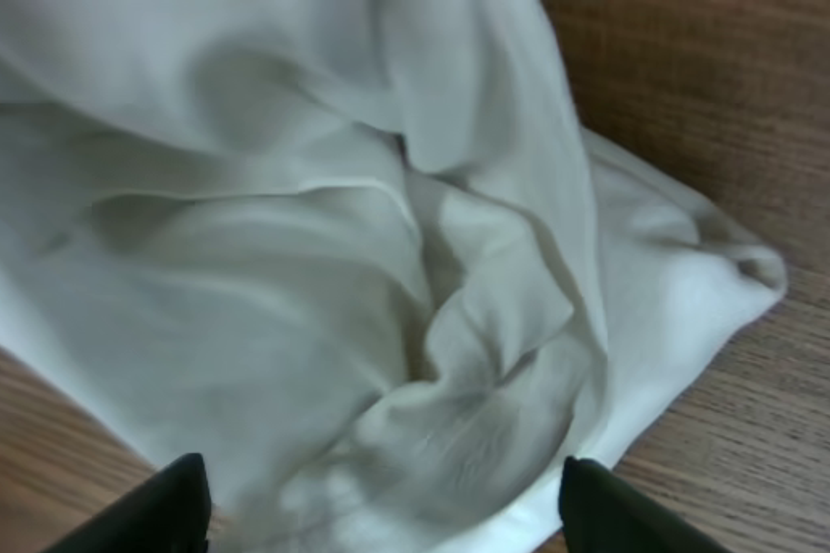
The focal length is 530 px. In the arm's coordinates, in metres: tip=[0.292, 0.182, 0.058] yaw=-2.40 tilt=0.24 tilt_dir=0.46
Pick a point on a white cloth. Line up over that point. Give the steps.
White cloth: pixel (269, 208)
Spot straight below the gripper: (442, 350)
Gap right in the image ≈ -0.054 m
Gap up in the image ≈ 0.034 m
Image right, in the arm's axes = (cos(yaw), sin(yaw)) = (cos(-2.40), sin(-2.40)) = (-0.737, -0.675)
Image up, in the arm's axes = (-sin(yaw), cos(yaw)) = (0.675, -0.737)
Move = gap right × image right + gap up × image up = -0.054 × (-0.737, -0.675) + 0.034 × (0.675, -0.737) = (0.063, 0.011) m
Goal = tip + move = (0.292, 0.182) + (0.063, 0.011) = (0.355, 0.193) m
Length of the move = √(0.063² + 0.011²) = 0.064 m
Lined up to begin with (within 0.02 m)? 0.064 ≥ 0.02, so no
